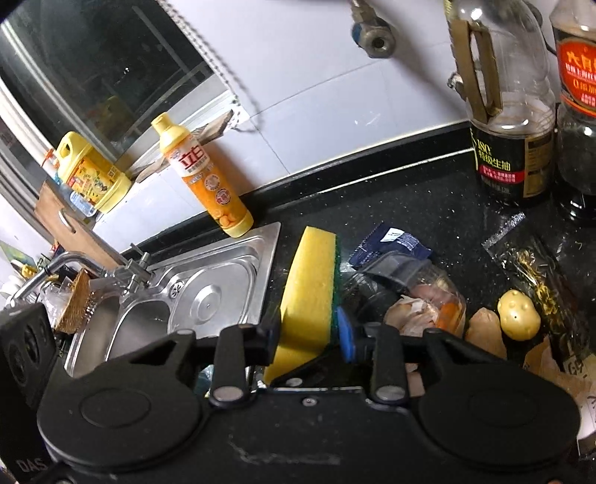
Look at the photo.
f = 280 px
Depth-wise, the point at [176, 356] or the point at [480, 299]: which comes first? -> The point at [176, 356]
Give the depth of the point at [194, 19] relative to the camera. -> 24.1 cm
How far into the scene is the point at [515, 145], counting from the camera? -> 19.2 cm
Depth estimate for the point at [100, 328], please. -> 70.3 cm
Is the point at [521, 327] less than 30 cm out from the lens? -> Yes
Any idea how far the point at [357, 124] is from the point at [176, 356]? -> 36.3 cm
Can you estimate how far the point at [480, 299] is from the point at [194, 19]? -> 45.7 cm
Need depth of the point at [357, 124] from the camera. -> 35.4 cm
